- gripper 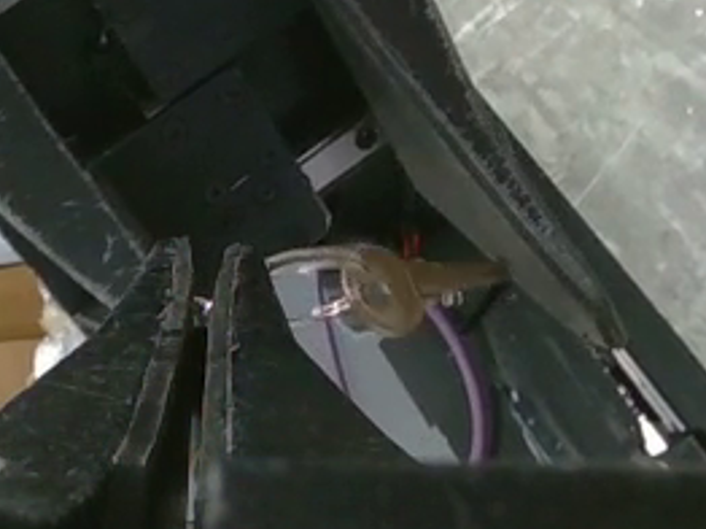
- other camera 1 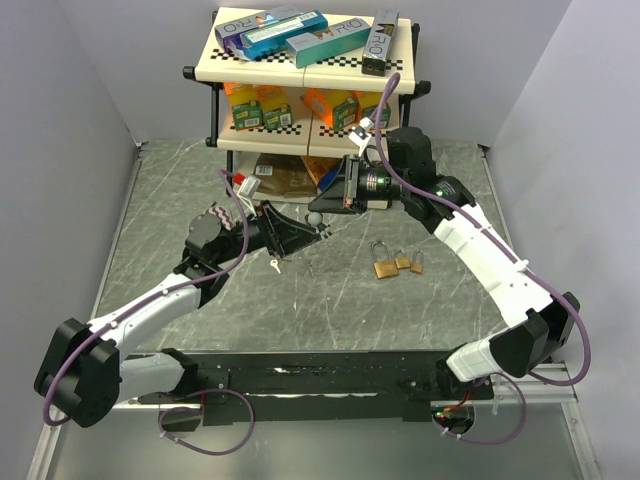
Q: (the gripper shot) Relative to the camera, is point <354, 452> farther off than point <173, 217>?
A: No
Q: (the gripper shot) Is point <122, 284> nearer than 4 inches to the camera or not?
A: No
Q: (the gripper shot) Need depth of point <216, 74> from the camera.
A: 8.2 inches
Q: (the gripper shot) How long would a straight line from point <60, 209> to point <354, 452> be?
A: 4.8 inches
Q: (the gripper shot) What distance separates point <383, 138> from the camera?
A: 9.1 inches
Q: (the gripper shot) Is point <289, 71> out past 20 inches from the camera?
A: No
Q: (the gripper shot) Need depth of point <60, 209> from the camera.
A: 7.5 inches
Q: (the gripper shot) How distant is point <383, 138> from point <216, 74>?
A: 1.7 inches
